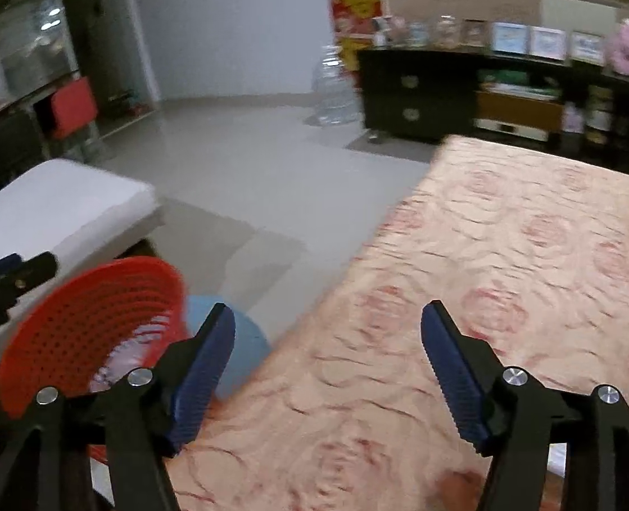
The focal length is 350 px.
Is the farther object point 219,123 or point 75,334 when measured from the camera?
point 219,123

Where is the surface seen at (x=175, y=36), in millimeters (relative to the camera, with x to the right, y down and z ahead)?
(-1281, -1929, 2481)

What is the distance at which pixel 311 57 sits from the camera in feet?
6.270

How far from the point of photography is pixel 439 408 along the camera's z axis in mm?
221

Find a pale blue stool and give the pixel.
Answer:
(241,347)

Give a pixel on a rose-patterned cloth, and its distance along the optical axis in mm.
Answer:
(528, 257), 311 mm

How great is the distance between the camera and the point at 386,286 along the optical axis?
1.054ft

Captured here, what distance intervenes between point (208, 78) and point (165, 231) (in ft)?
6.398

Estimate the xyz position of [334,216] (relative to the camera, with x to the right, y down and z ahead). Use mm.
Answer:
(67, -130, 1147)

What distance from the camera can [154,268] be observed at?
312 mm

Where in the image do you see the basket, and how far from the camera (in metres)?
(95,332), 0.336 metres

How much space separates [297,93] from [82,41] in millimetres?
3598

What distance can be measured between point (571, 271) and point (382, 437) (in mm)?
248

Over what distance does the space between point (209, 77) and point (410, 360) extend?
2959 mm

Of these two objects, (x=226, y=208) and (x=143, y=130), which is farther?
(x=143, y=130)

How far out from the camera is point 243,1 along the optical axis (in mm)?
1885

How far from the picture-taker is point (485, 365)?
7.9cm

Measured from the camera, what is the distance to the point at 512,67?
0.975m

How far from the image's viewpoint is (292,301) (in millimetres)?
895
